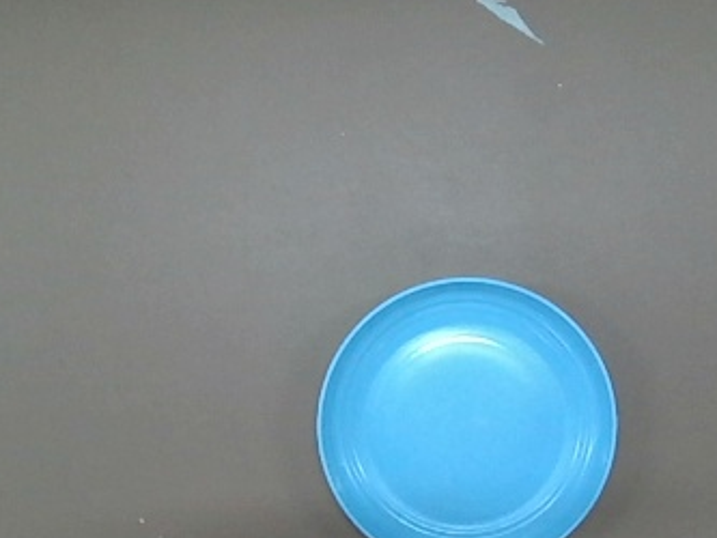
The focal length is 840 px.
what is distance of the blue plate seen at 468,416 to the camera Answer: The blue plate seen at 468,416 has a depth from the camera of 57.0 centimeters.
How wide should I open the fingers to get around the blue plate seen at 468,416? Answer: The breadth of the blue plate seen at 468,416 is about 19.6 centimeters.
